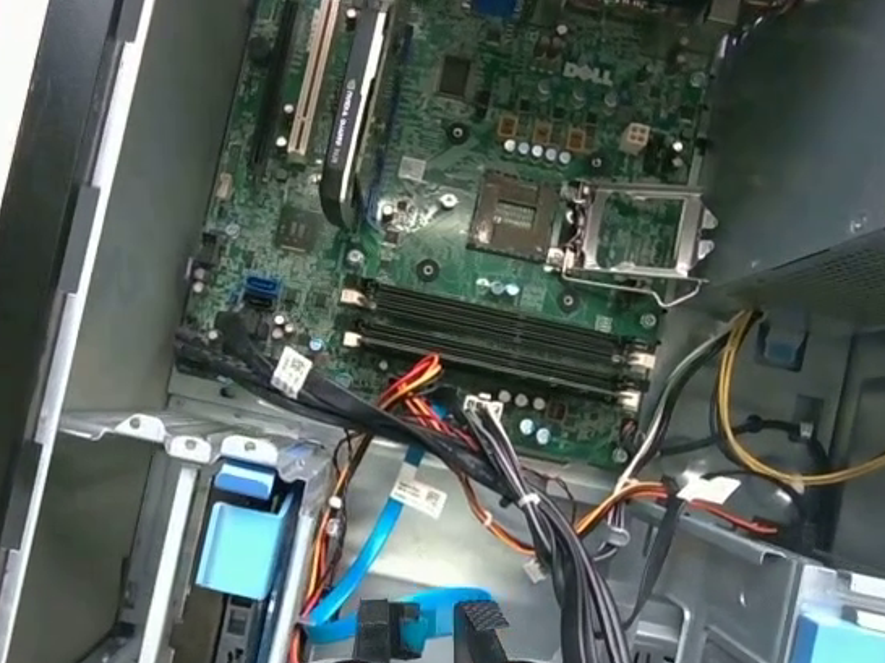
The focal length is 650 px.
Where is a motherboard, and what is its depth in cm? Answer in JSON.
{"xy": [457, 166], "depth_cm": 34.1}
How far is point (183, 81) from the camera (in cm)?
27.5
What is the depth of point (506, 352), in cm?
32.9
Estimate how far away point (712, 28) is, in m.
0.34
